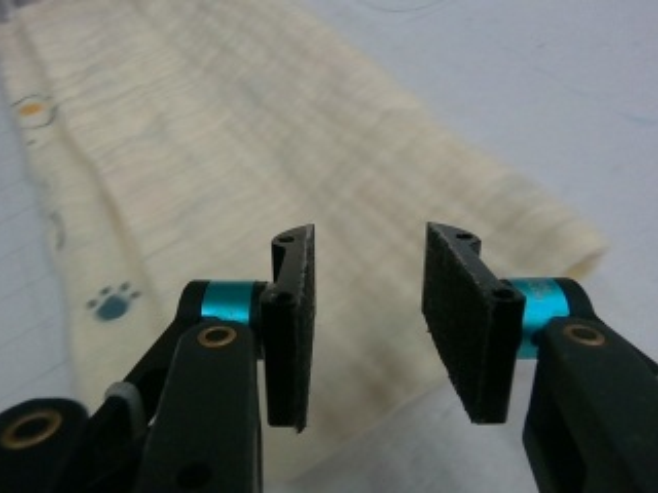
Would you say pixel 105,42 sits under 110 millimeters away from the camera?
No
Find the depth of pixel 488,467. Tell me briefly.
Roughly 119 millimeters.
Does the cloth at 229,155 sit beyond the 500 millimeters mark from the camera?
No
